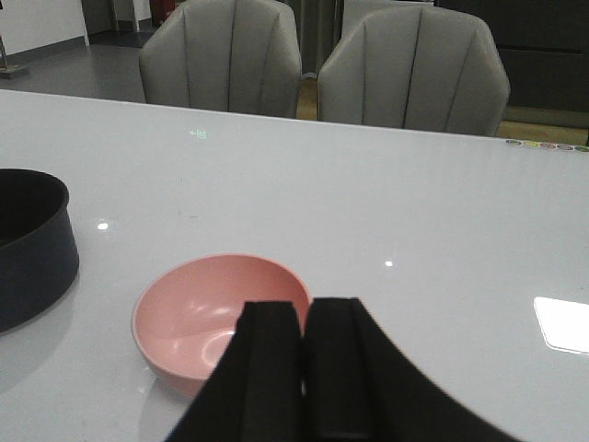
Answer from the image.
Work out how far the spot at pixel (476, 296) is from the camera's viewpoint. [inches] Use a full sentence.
In camera coordinates, the spot at pixel (476, 296) has a depth of 17.7 inches.
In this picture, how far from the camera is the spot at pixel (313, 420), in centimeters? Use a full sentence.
The estimated depth of the spot at pixel (313, 420) from the camera is 7.9 centimeters.
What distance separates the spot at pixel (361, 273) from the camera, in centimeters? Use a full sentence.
The spot at pixel (361, 273) lies at roughly 47.8 centimeters from the camera.
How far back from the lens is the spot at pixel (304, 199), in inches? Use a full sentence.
The distance from the camera to the spot at pixel (304, 199) is 24.3 inches.
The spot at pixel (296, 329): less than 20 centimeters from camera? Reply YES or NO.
YES
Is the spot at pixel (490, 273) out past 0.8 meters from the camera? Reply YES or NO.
NO
